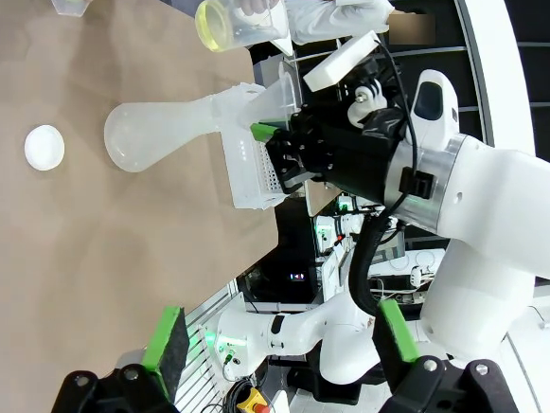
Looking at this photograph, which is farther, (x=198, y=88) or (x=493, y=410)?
(x=198, y=88)

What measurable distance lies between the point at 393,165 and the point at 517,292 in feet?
0.506

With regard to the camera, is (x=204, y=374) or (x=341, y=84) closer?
(x=341, y=84)

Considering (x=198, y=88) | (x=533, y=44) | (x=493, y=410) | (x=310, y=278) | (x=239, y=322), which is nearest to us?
(x=493, y=410)

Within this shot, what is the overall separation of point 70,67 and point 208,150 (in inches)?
14.14

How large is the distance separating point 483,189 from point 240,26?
38.0cm

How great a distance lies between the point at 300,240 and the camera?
194.7 cm

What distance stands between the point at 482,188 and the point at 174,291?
48.5 cm

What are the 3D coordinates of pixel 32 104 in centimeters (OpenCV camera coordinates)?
(-28.6, -12.2, 32.1)

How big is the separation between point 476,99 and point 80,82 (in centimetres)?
484.4

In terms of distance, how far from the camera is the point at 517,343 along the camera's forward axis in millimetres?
3062

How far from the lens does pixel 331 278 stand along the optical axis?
2024 mm

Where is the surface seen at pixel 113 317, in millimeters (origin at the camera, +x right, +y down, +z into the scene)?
(-220, 149, 412)

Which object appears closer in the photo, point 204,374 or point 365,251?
point 365,251

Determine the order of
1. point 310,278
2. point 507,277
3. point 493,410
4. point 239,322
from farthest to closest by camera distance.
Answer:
1. point 310,278
2. point 239,322
3. point 507,277
4. point 493,410

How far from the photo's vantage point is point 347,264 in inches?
95.76

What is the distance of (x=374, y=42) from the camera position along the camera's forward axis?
23.7 centimetres

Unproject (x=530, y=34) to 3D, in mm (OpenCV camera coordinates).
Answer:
(3443, -2382, 3291)

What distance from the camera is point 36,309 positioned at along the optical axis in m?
0.305

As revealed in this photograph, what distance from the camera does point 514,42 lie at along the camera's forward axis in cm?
341.4

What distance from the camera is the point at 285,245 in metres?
2.008

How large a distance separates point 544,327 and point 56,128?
480.3 cm

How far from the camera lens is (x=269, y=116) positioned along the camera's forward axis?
1.230 ft
